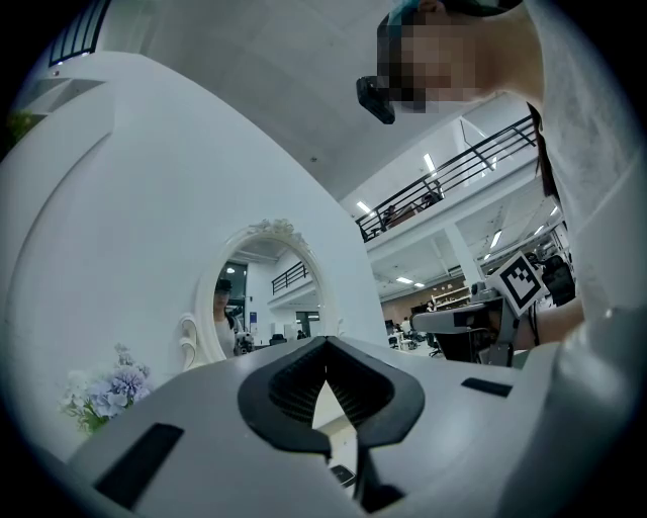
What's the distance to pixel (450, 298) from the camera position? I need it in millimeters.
5686 millimeters.

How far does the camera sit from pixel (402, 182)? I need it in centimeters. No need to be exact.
426 centimeters.

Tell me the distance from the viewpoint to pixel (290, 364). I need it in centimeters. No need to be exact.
7 centimeters.

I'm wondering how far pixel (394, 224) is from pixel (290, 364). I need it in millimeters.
4064 millimeters.

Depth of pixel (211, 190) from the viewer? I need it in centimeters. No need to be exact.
50 centimeters.

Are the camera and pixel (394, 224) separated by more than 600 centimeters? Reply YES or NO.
NO.

